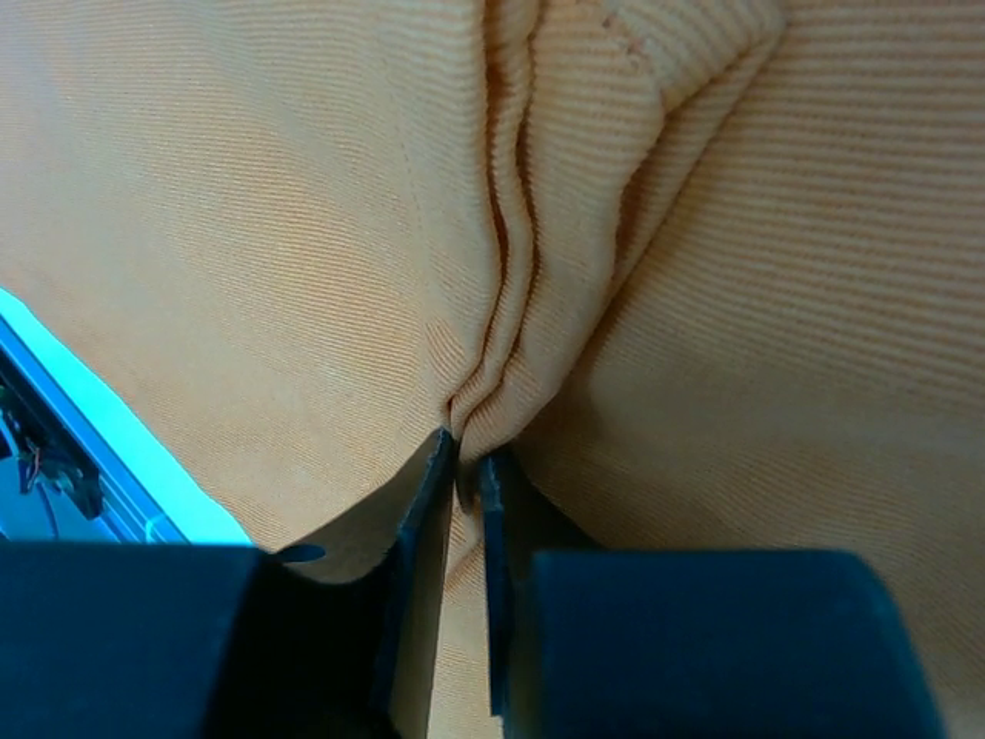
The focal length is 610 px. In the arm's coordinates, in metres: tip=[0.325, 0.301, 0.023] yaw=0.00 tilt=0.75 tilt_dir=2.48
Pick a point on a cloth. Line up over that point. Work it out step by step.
Cloth: at (654, 242)
Where the gripper would land: (467, 445)
Offset right in the picture ≈ 0.045 m
Offset up in the picture ≈ 0.058 m
Picture right, in the arm's axes = (cos(yaw), sin(yaw)) = (cos(0.00), sin(0.00)) = (1.000, 0.000)
Picture up, in the arm's axes = (-sin(yaw), cos(yaw)) = (0.000, 1.000)
Move = offset right × picture right + offset up × picture up = 0.045 × (1.000, 0.000) + 0.058 × (0.000, 1.000) = (0.045, 0.058) m
New position = tip + move = (0.325, 0.301) + (0.045, 0.058) = (0.370, 0.359) m
Length of the move = √(0.045² + 0.058²) = 0.073 m
Lined up before the move (within 0.02 m)? 0.073 ≥ 0.02, so no
